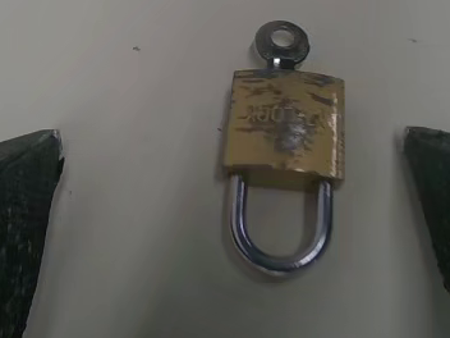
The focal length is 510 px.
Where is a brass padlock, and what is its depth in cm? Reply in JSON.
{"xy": [287, 127], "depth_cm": 9.3}
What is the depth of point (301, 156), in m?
0.09
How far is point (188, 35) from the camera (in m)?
0.12
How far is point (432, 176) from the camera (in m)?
0.09
